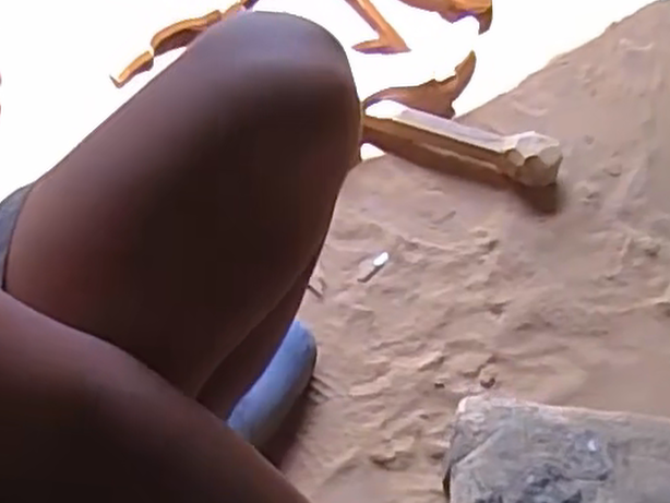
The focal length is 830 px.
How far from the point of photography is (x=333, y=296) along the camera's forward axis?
838 mm

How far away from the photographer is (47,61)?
1006 mm

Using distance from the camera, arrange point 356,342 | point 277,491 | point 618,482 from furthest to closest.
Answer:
point 356,342
point 618,482
point 277,491

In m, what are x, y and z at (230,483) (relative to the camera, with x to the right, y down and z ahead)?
(-0.049, 0.110, 0.399)

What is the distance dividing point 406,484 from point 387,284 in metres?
0.199

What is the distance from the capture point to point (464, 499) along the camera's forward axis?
23.22 inches

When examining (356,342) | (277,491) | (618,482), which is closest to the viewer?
(277,491)

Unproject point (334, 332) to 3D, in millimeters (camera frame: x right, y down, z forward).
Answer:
(0, 78, 817)

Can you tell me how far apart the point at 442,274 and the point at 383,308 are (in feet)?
0.237

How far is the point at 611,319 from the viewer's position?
2.701ft

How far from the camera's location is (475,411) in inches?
24.51

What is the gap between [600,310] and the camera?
2.712ft

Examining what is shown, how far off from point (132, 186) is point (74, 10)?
70.9 centimetres

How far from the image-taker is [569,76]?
3.101ft

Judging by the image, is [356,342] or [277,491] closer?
[277,491]

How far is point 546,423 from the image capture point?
61.4cm

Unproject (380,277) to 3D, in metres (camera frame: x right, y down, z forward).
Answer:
(0.047, 0.026, 0.849)

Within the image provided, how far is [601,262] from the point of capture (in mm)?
850

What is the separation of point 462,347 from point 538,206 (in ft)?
0.595

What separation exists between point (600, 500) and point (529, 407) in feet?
0.261

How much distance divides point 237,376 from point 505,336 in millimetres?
396

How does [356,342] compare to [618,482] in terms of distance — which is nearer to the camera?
[618,482]
